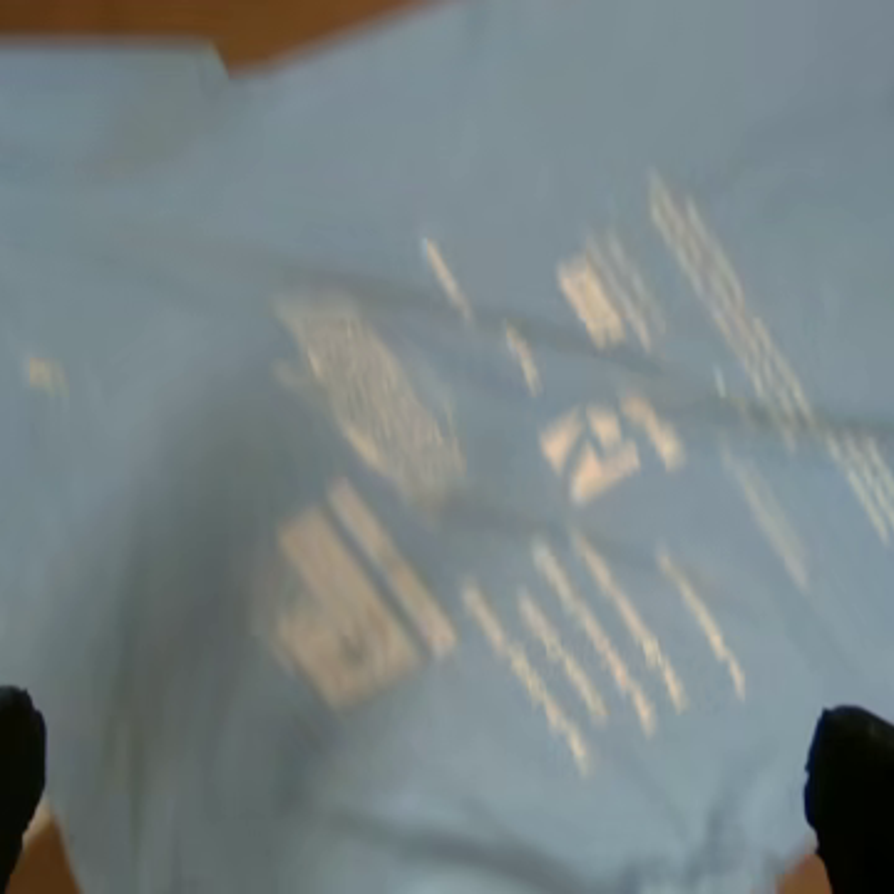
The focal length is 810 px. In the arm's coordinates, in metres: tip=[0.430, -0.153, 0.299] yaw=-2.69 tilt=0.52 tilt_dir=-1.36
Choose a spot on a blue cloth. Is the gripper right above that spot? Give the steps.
Blue cloth: at (495, 413)
Going straight down, the gripper lands at: (342, 549)
Error right in the picture ≈ 0.077 m
Error up in the picture ≈ 0.068 m
Picture right, in the arm's axes = (cos(yaw), sin(yaw)) = (cos(-2.69), sin(-2.69)) = (-0.900, -0.436)
Picture up, in the arm's axes = (-sin(yaw), cos(yaw)) = (0.436, -0.900)
Move = error right × picture right + error up × picture up = 0.077 × (-0.900, -0.436) + 0.068 × (0.436, -0.900) = (-0.040, -0.095) m
New position = tip + move = (0.430, -0.153) + (-0.040, -0.095) = (0.390, -0.248) m
Distance to move = √((-0.040)² + (-0.095)²) = 0.103 m
Lined up (within 0.02 m)? 0.103 ≥ 0.02, so no
